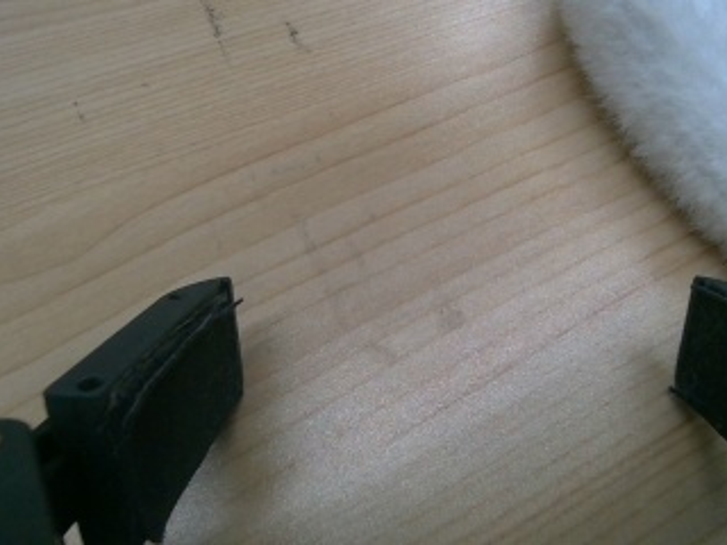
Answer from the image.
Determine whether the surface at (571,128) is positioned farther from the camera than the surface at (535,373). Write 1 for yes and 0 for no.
1
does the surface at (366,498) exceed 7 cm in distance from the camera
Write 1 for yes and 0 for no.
1
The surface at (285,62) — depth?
14.6 cm.
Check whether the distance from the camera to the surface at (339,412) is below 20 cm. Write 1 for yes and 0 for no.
1
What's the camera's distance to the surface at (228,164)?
13.1 cm.
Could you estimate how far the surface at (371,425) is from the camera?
9.7 cm.
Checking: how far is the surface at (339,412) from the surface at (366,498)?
1.7 cm.
